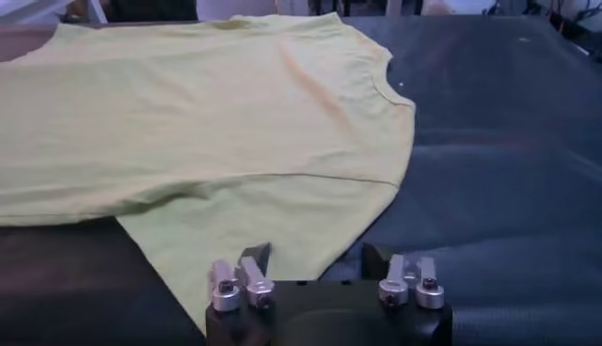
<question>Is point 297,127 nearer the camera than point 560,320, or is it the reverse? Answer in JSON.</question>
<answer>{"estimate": "point 560,320"}</answer>
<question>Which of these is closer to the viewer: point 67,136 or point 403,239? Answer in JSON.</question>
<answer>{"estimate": "point 403,239"}</answer>
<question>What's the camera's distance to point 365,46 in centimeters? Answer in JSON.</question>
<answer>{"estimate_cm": 46.8}</answer>
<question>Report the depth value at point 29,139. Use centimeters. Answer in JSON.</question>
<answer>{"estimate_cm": 33.6}</answer>
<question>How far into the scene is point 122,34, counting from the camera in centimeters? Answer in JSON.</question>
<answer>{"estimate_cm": 55.1}</answer>
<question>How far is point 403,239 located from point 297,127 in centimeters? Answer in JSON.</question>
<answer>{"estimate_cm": 16.3}</answer>
